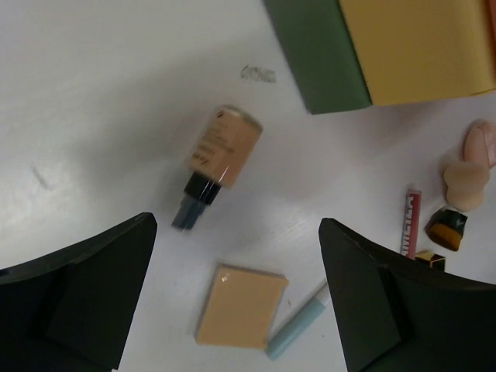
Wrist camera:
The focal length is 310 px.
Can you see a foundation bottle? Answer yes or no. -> Yes.
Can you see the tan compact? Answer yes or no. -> Yes.
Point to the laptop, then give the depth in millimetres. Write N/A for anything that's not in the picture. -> N/A
